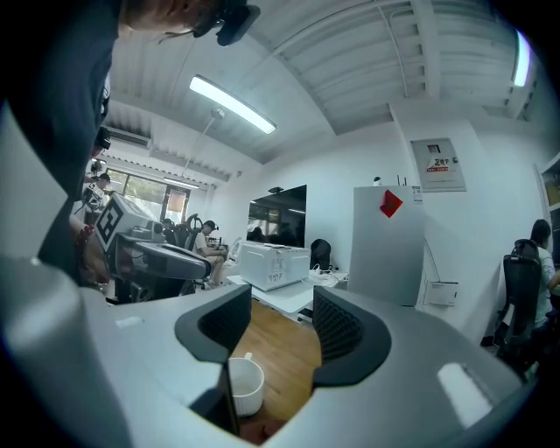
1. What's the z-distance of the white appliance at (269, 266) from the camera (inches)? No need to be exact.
Its depth is about 28 inches.
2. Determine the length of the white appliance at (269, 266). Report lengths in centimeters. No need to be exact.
Roughly 50 centimeters.
